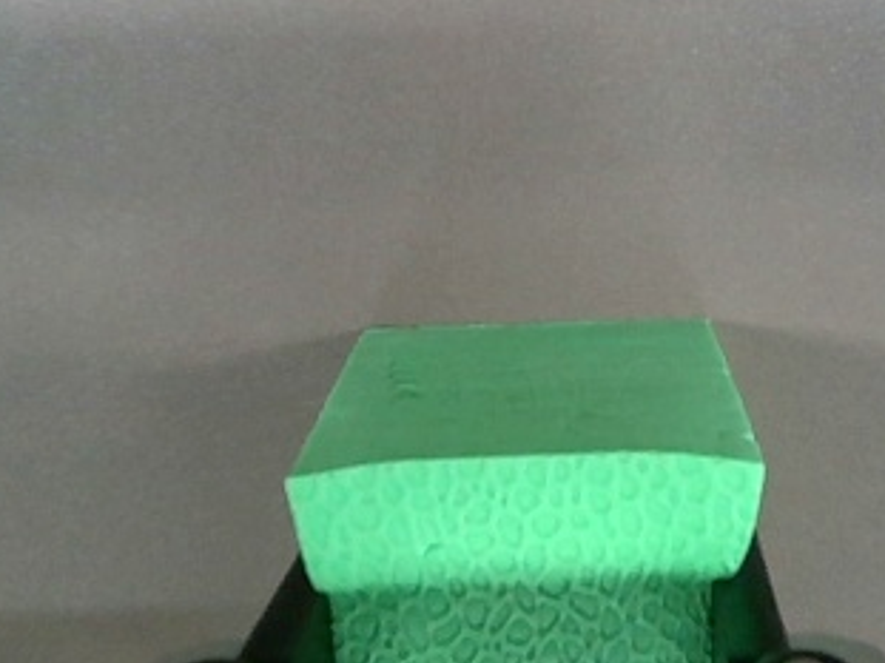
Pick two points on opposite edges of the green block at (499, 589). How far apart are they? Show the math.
Physical span ≈ 4.8 cm
Endpoints: (322, 589), (709, 589)
Span in the image = 709 - 322 = 387 px
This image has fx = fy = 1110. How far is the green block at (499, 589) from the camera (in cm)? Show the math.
Distance from the camera = focal length * physical span / span in the image = 1110 * 4.8 / 387 = 13.8 cm
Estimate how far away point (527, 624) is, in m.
0.14
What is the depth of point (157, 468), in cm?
19.6
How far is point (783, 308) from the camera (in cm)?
19.2
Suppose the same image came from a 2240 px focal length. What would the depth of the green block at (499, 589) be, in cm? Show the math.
Distance from the camera = focal length * physical span / span in the image = 2240 * 4.8 / 387 = 27.8 cm
